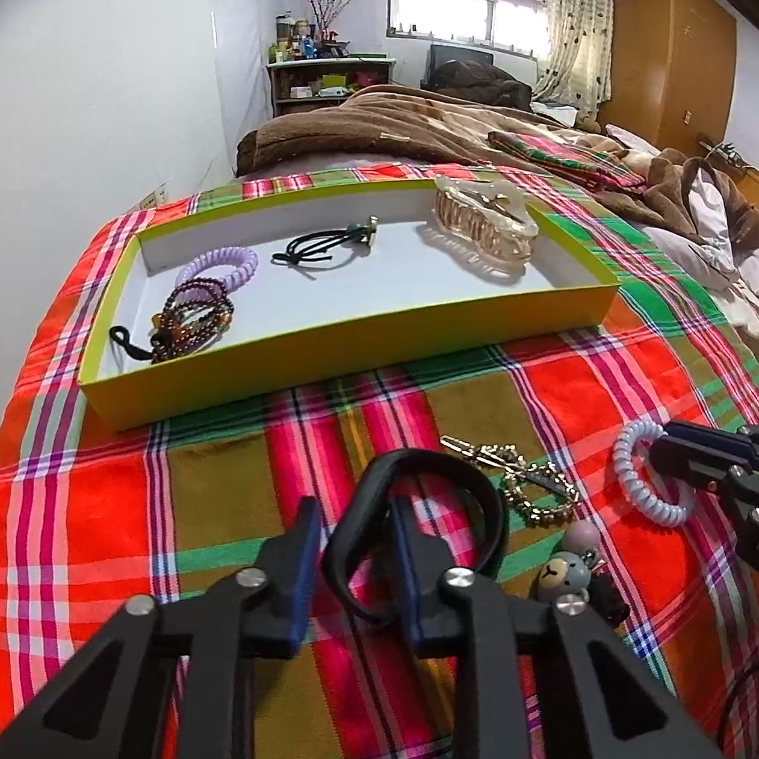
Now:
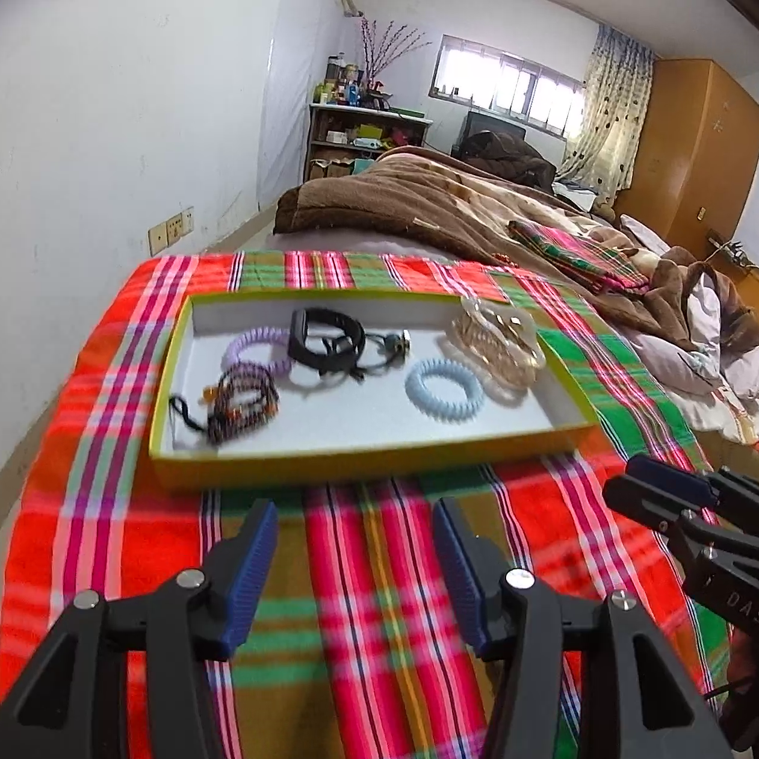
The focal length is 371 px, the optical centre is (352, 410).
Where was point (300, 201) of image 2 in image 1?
[259, 140]
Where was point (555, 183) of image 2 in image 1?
[533, 102]
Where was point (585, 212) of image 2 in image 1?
[569, 126]
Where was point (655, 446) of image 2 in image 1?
[687, 323]
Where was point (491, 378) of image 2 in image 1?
[479, 258]
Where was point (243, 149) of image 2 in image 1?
[205, 119]
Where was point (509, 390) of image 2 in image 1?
[502, 268]
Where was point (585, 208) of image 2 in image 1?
[569, 123]
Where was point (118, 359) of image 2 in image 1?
[74, 317]
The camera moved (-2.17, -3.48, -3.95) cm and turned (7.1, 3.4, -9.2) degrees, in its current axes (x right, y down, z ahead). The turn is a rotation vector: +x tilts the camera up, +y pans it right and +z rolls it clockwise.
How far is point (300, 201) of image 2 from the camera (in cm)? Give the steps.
In image 1: (259, 140)
Lens distortion: too large to triangulate
Estimated depth: about 48.9 cm
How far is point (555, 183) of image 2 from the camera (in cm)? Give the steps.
In image 1: (533, 102)
Lens distortion: too large to triangulate
Estimated depth: about 192.3 cm
